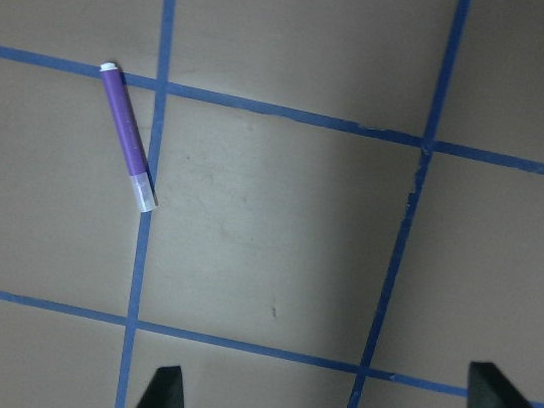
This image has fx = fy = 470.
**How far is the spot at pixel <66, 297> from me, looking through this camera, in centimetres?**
48.0 centimetres or so.

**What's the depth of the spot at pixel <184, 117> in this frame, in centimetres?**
Roughly 42.3 centimetres.

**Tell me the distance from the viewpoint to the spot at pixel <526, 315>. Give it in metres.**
It's roughly 0.455 metres from the lens.

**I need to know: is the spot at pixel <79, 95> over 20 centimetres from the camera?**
yes

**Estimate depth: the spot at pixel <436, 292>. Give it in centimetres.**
Somewhere near 45.4 centimetres.

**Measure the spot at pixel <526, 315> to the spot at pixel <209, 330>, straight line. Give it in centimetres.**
It comes to 31.8 centimetres.

